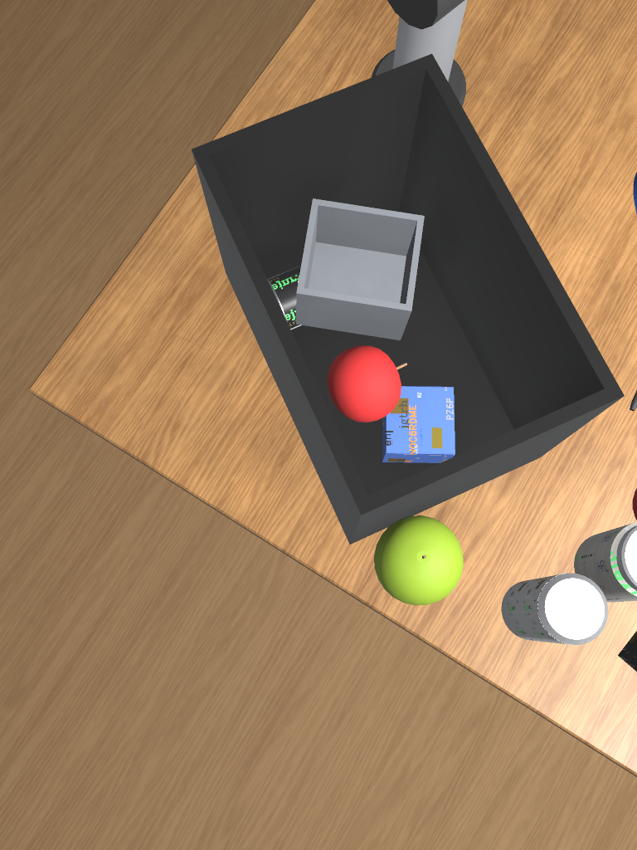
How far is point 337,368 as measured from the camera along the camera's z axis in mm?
685

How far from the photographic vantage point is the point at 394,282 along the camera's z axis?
0.743m

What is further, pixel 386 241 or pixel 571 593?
pixel 386 241

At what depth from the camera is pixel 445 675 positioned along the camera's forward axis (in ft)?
5.174

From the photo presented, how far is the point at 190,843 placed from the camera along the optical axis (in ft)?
4.944

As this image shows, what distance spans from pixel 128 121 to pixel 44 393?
1300 mm

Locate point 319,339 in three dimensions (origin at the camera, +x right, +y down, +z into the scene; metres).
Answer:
(0.001, -0.085, 0.788)

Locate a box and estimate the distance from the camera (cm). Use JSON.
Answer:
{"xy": [420, 426], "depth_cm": 72.2}

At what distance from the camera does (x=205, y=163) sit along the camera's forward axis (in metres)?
0.591

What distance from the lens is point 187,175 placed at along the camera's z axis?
0.834 m

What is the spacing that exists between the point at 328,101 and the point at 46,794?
1430 millimetres

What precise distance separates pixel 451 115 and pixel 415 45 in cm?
17.1

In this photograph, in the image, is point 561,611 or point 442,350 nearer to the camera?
point 561,611

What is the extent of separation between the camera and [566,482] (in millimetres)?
757

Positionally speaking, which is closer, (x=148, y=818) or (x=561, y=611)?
(x=561, y=611)

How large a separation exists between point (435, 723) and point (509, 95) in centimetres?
117.0

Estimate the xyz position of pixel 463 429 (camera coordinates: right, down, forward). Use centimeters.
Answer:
(13.9, 0.4, 76.6)

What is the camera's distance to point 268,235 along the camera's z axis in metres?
0.750
